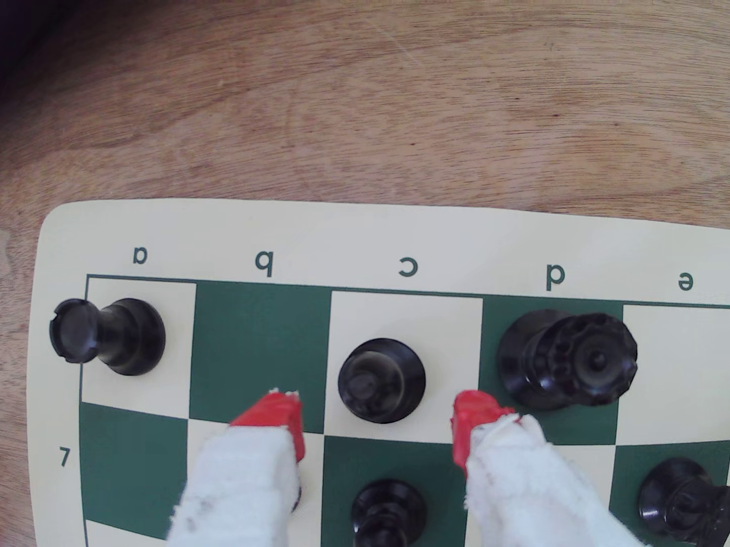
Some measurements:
Pixel (351,334) closer than 300 millimeters to the lens? Answer yes or no.

yes

What's nearer the camera in this picture, pixel (594,226) or the black bishop at (381,380)?

The black bishop at (381,380), by the look of it.

Determine whether pixel (392,444) is positioned at a distance of less than 80 millimeters from the camera. Answer yes or no.

no

Where along the depth axis is pixel (720,365), counting from the camera?

That's 144 millimeters.

which is deeper pixel (73,42) or pixel (473,384)

That would be pixel (73,42).

Guess how far pixel (371,464) is from the lens.

Close to 152 millimeters.

